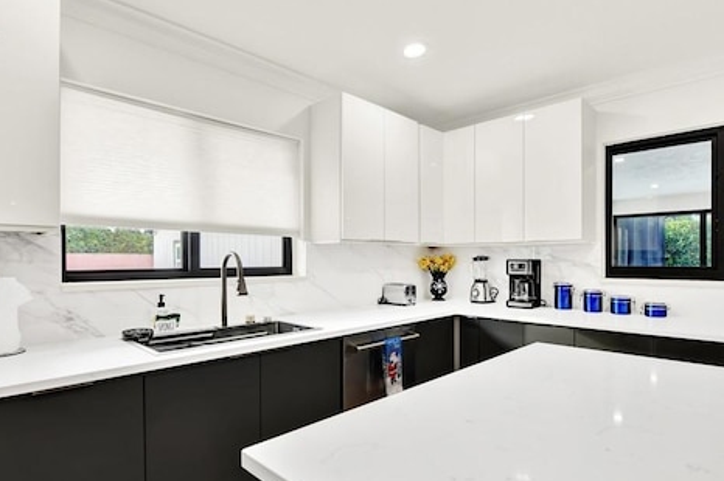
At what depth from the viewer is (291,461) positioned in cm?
74

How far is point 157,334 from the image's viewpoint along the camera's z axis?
7.14 feet

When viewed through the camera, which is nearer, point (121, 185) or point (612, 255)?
point (121, 185)

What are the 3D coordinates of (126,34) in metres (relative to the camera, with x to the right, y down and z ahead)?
(-1.16, -1.01, 2.30)

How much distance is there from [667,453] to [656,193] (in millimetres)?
2808

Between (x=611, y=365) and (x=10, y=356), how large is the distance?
2166 millimetres

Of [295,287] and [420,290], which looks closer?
[295,287]

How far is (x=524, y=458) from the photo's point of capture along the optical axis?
0.72 metres

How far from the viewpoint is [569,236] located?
2.89 metres

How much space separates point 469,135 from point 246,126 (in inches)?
67.1

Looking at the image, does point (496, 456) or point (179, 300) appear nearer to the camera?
point (496, 456)

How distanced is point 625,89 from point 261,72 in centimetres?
238

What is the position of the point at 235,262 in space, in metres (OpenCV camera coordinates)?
(-0.74, 0.14, 2.62)

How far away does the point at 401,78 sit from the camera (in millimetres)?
2973

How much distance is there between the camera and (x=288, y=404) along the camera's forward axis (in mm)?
2094

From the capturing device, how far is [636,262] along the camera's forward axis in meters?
2.97

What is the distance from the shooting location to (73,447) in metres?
1.50

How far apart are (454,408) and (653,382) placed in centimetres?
59

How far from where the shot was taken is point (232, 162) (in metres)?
2.65

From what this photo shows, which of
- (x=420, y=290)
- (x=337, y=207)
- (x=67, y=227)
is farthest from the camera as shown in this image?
(x=420, y=290)

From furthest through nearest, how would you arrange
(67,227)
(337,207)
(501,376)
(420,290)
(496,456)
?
1. (420,290)
2. (337,207)
3. (67,227)
4. (501,376)
5. (496,456)

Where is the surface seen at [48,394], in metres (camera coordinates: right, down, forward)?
(-1.02, 0.51, 1.47)

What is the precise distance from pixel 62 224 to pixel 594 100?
327cm
